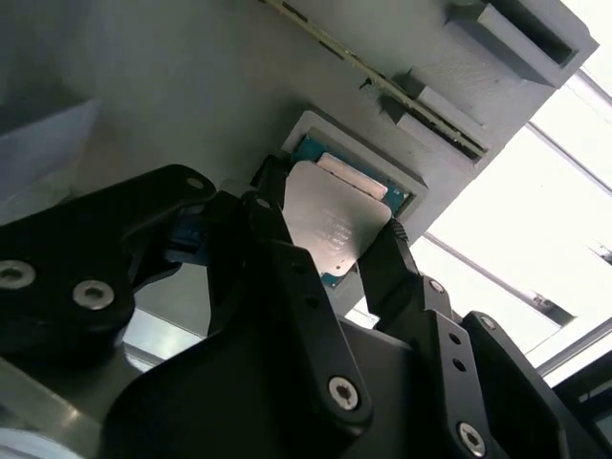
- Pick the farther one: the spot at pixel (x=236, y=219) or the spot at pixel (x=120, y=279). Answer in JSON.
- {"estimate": "spot at pixel (x=236, y=219)"}
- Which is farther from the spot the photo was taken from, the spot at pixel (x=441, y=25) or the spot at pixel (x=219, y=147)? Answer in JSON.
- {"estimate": "spot at pixel (x=219, y=147)"}
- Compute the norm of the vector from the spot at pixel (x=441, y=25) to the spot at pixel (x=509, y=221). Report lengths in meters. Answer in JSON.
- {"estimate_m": 0.093}
